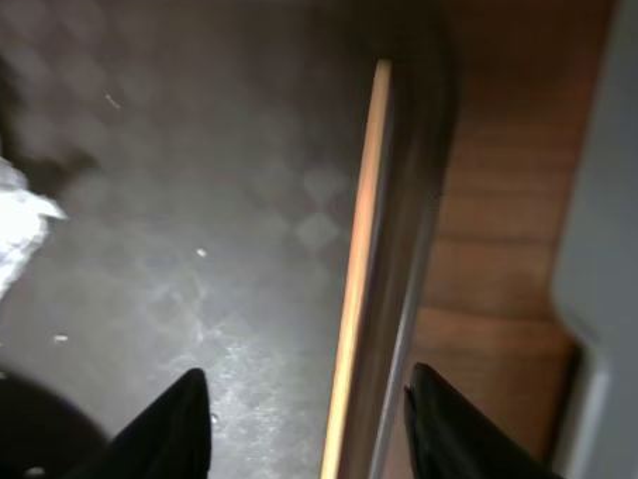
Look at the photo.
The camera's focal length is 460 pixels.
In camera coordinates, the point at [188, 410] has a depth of 3.0 in.
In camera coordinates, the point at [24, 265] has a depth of 6.4 in.
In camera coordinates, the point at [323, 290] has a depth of 6.7 in.
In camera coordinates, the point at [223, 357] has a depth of 7.0 in.
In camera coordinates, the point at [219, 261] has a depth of 6.5 in.
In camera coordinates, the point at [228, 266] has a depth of 6.5 in.
